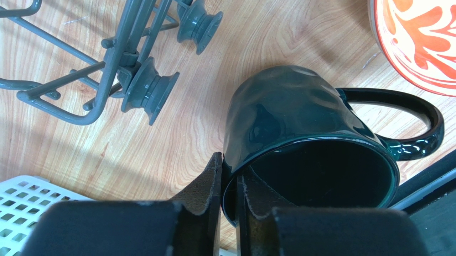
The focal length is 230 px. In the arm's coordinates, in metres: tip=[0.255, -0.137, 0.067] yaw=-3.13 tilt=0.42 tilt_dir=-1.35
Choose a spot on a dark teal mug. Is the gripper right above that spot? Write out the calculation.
Dark teal mug: pixel (300, 139)
Spot straight below the gripper: (237, 121)
Gap right in the image: about 0.033 m
Gap up in the image: about 0.038 m (measured parallel to the ground, though from here the point appears below the landing spot)
Image right, in the arm's axes = (cos(yaw), sin(yaw)) = (cos(-3.13), sin(-3.13)) = (-1.000, -0.012)
Image up, in the arm's axes = (-sin(yaw), cos(yaw)) = (0.012, -1.000)
Move = gap right * image right + gap up * image up = 0.033 * (-1.000, -0.012) + 0.038 * (0.012, -1.000) = (-0.033, -0.038) m
Target = tip + move = (0.255, -0.137) + (-0.033, -0.038) = (0.222, -0.175) m
Length of the move = sqrt((-0.033)^2 + (-0.038)^2) = 0.050 m
Lined up (within 0.02 m)? 0.050 >= 0.02, so no
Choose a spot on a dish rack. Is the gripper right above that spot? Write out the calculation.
Dish rack: pixel (143, 87)
Spot straight below the gripper: (237, 121)
Gap right in the image: about -0.035 m
Gap up in the image: about 0.054 m
Image right, in the arm's axes = (cos(yaw), sin(yaw)) = (cos(-3.13), sin(-3.13)) = (-1.000, -0.012)
Image up, in the arm's axes = (-sin(yaw), cos(yaw)) = (0.012, -1.000)
Move = gap right * image right + gap up * image up = -0.035 * (-1.000, -0.012) + 0.054 * (0.012, -1.000) = (0.036, -0.054) m
Target = tip + move = (0.255, -0.137) + (0.036, -0.054) = (0.291, -0.191) m
Length of the move = sqrt(0.036^2 + (-0.054)^2) = 0.065 m
Lined up (within 0.02 m)? 0.065 >= 0.02, so no
